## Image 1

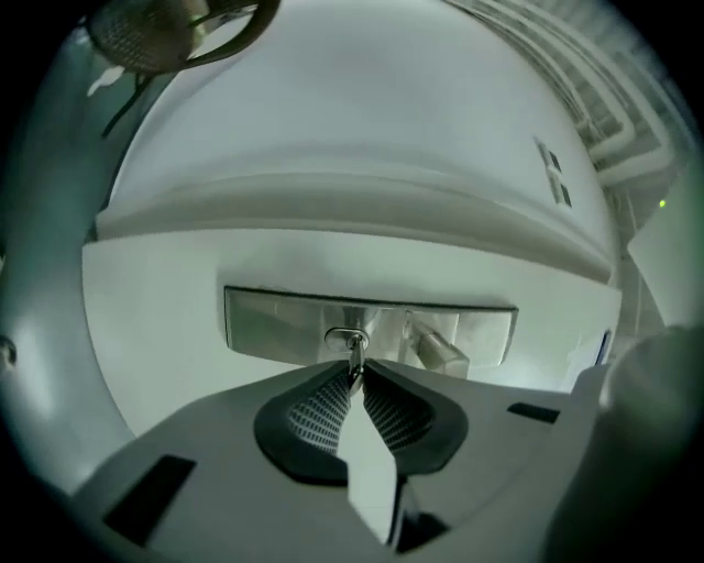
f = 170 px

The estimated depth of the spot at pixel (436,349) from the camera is 128 mm.
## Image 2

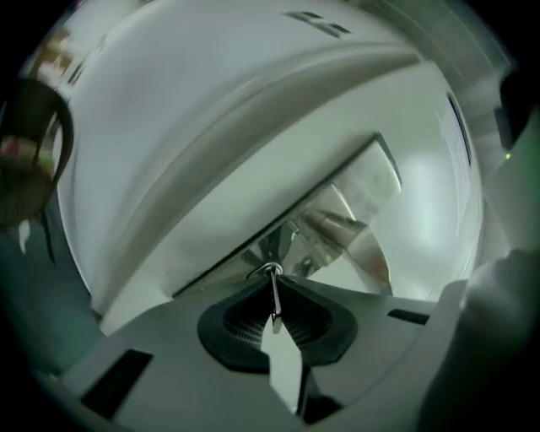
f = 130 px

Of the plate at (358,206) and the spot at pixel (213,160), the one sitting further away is the spot at pixel (213,160).
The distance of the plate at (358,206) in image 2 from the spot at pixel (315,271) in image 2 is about 77 mm.
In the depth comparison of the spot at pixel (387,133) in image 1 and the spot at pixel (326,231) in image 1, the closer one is the spot at pixel (326,231) in image 1.
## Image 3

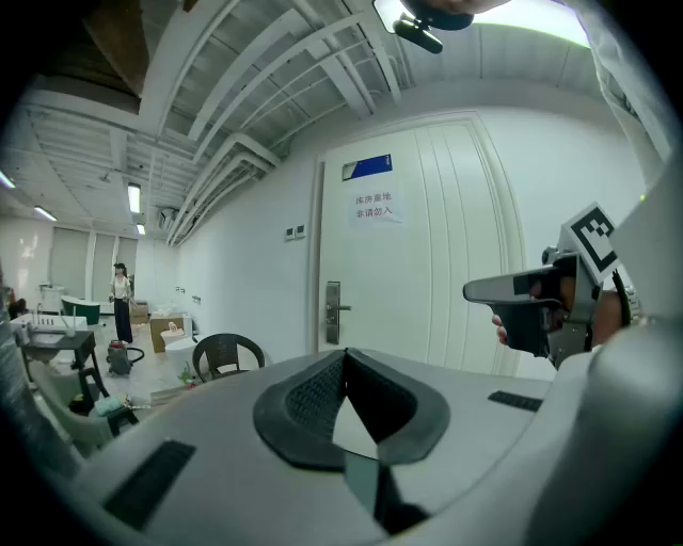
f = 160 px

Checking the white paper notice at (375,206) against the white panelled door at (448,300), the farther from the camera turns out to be the white paper notice.
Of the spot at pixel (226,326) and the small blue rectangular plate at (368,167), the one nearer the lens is the small blue rectangular plate at (368,167).
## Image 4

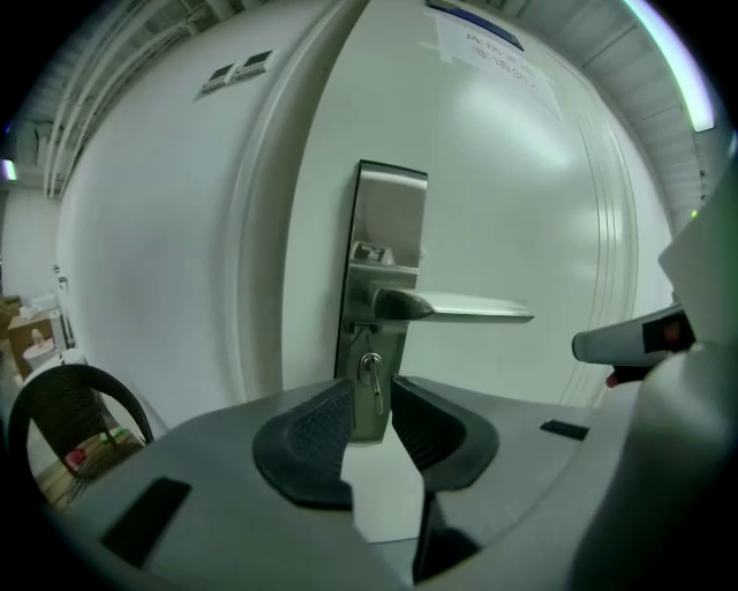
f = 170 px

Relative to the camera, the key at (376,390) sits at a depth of 164 mm.
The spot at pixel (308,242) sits 154 mm from the camera.
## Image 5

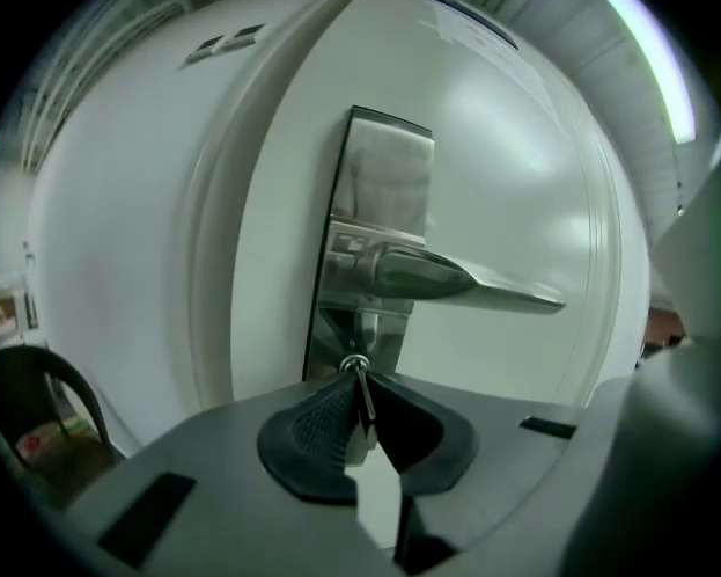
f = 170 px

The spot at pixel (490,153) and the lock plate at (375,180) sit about 145 mm from each other.
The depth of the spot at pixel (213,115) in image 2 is 155 mm.
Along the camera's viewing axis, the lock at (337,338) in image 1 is 140 mm out.
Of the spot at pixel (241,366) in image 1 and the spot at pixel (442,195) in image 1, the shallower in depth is the spot at pixel (241,366) in image 1.
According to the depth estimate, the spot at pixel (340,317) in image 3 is 834 mm from the camera.
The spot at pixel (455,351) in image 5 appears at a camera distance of 144 mm.
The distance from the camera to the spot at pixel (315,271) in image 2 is 118 mm.
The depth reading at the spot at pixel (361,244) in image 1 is 146 mm.
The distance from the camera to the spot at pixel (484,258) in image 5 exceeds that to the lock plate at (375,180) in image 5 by 33 mm.
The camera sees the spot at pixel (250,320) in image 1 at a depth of 140 mm.
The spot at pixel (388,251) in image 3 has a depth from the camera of 757 mm.
